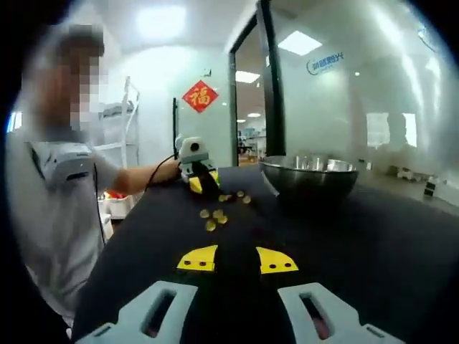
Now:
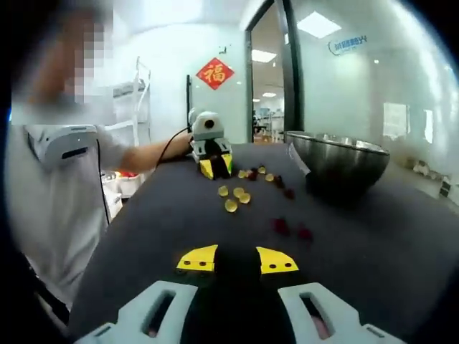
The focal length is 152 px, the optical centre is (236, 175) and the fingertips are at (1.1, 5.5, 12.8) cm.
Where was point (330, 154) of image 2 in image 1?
[298, 179]
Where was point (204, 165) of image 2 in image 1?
[193, 182]
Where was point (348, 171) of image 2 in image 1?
[317, 191]
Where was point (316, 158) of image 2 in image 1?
[285, 183]
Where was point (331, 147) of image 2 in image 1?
[299, 173]
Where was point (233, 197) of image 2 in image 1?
[213, 218]
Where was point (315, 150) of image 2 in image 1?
[284, 177]
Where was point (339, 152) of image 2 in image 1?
[306, 176]
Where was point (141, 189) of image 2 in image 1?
[135, 208]
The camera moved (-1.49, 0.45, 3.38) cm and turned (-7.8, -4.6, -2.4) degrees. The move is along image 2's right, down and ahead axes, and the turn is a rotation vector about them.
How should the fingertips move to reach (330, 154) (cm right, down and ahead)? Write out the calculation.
Same point in image 1: (298, 179)
Lens distortion: too large to triangulate
Estimated depth ≈ 16.4 cm
Right of the camera ≈ 12.0 cm
Down from the camera ≈ -2.7 cm
From the fingertips = (right, down, depth) - fingertips = (12.0, -2.7, 16.4) - (1.1, 5.5, 12.8) = (10.9, -8.2, 3.6) cm
Between the fingers? no
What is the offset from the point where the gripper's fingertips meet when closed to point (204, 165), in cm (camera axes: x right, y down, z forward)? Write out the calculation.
Same point in image 1: (193, 182)
Lens distortion: small
Without the rotation = (193, 182) rotated by (7.8, 4.6, 2.4) degrees = (206, 160)
Disparity in y = 160 - 165 = -5 px, too small to triangulate
Estimated depth ≈ 29.4 cm
Right of the camera ≈ -6.4 cm
Down from the camera ≈ -2.1 cm
From the fingertips = (right, down, depth) - fingertips = (-6.4, -2.1, 29.4) - (1.1, 5.5, 12.8) = (-7.5, -7.6, 16.6) cm
Between the fingers? no
